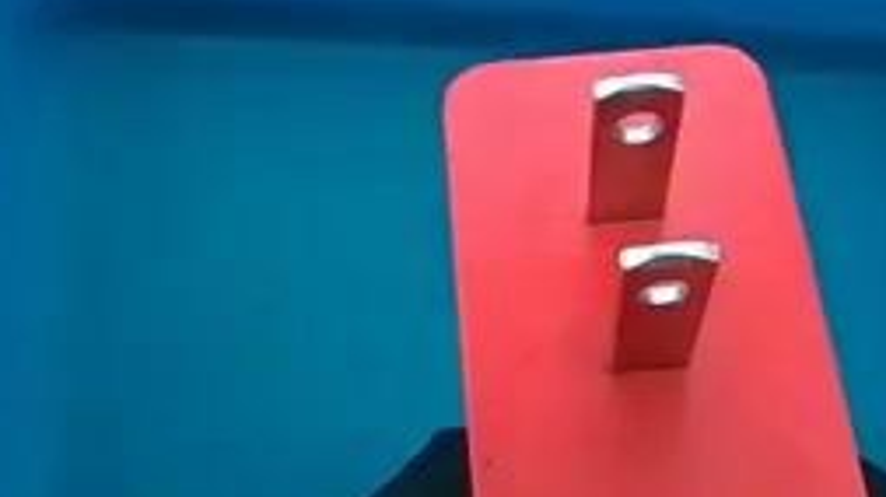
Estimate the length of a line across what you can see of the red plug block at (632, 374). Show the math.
Actual size ≈ 2.8 cm
Opposite edges: (468, 388), (831, 358)
Size in the image = √((831 - 468)² + (388 - 358)²) = 364 px
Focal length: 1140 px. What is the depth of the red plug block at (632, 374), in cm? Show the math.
Depth = focal length × actual size / size in the image = 1140 × 2.8 / 364 = 8.8 cm
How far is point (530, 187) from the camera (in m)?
0.092
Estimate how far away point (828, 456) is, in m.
0.084
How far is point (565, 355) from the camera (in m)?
0.087
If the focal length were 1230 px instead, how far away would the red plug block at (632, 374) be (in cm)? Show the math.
Depth = focal length × actual size / size in the image = 1230 × 2.8 / 364 = 9.5 cm
